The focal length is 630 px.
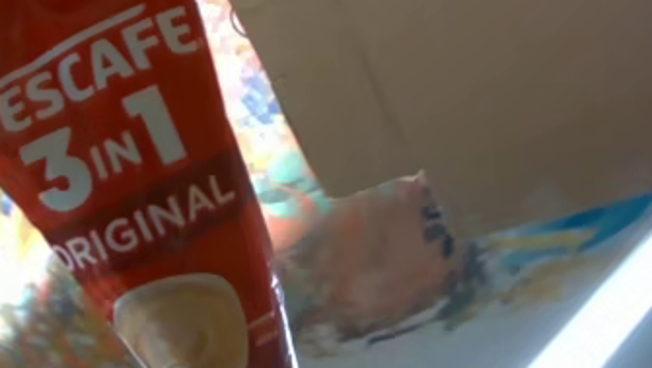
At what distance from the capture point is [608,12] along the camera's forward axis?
804 millimetres

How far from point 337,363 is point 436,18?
2.154 meters

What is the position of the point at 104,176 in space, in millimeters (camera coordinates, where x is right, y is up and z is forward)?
(-25, 1, 68)

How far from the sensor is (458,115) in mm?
882

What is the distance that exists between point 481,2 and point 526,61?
0.099m

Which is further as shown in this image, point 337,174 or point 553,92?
point 337,174

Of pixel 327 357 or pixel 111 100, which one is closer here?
pixel 111 100

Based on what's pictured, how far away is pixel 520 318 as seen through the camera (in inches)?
103.67

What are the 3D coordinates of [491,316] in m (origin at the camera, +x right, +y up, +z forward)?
(0.681, -0.553, 2.664)

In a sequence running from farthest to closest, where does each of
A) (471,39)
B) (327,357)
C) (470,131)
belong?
(327,357)
(470,131)
(471,39)

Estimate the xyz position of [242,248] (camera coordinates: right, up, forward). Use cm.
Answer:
(-1.0, -0.8, 7.3)

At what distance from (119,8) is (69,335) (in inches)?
99.93

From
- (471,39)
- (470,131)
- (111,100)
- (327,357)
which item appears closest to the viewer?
(111,100)

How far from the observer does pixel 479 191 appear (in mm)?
947

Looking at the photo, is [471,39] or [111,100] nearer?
[111,100]

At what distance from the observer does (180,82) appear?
0.068 m

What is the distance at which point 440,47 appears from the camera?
2.731 ft

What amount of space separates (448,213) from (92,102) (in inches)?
36.49

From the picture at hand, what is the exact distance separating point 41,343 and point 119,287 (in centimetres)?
261.0

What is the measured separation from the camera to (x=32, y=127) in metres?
0.067

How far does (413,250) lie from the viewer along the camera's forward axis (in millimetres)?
2553

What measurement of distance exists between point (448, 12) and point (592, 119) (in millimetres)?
250

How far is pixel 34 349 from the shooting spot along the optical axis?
2.382m
